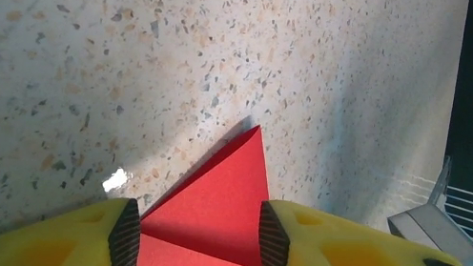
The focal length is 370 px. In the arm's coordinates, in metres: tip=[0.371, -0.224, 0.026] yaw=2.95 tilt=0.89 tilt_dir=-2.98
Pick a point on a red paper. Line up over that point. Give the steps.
Red paper: at (198, 256)
Going straight down, the gripper lands at: (151, 193)
Error right in the image ≈ 0.019 m
Error up in the image ≈ -0.031 m
Image right, in the arm's axes = (cos(yaw), sin(yaw)) = (cos(2.95), sin(2.95)) = (-0.982, 0.190)
Image up, in the arm's axes = (-sin(yaw), cos(yaw)) = (-0.190, -0.982)
Move = error right × image right + error up × image up = 0.019 × (-0.982, 0.190) + (-0.031) × (-0.190, -0.982) = (-0.013, 0.034) m
New position = tip + move = (0.371, -0.224) + (-0.013, 0.034) = (0.358, -0.190) m
Length of the move = √((-0.013)² + 0.034²) = 0.036 m
Lined up already (within 0.02 m)? 0.036 ≥ 0.02, so no
